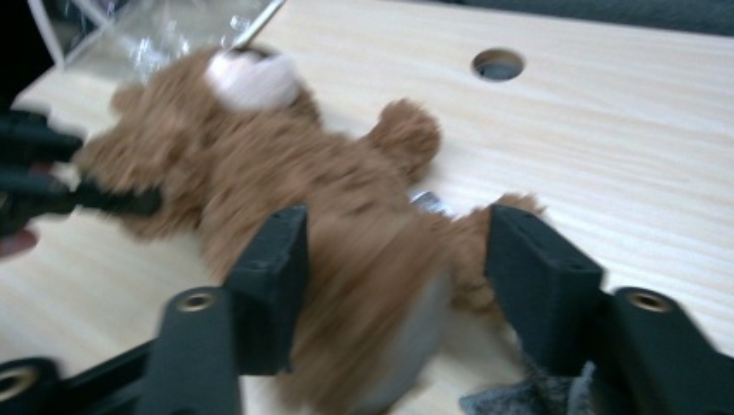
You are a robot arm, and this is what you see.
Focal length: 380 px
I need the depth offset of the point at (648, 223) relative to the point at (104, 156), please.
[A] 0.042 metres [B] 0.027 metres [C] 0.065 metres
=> C
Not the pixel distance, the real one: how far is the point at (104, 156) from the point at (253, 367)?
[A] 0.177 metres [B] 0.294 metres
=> A
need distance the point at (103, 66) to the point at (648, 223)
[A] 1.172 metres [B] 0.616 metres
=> B
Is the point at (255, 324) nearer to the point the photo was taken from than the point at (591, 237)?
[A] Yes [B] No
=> A
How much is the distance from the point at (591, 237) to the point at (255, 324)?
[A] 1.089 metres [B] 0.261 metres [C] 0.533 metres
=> B
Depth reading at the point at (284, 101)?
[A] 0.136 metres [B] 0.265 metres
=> B
